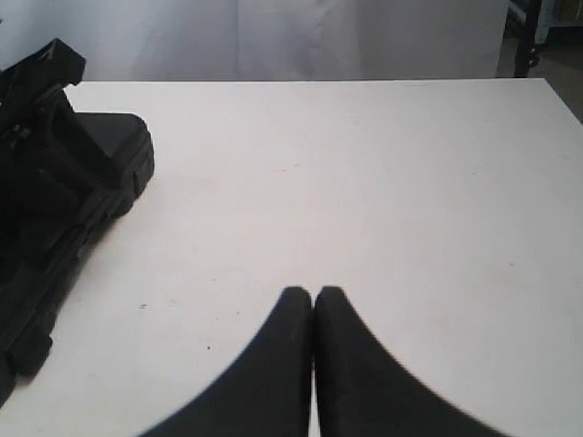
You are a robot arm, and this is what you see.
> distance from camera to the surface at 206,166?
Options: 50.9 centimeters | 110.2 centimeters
50.9 centimeters
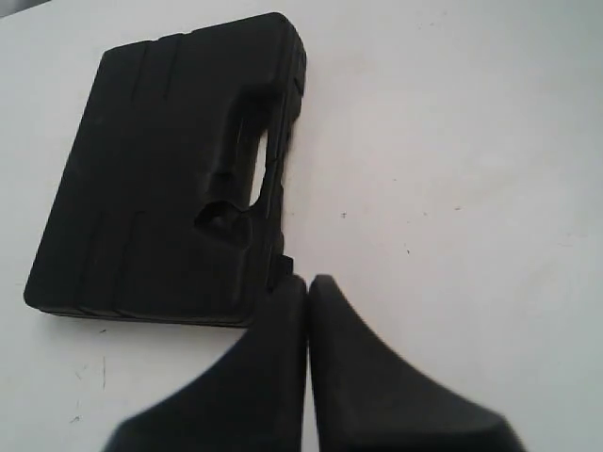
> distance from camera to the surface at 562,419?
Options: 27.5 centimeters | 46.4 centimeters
27.5 centimeters
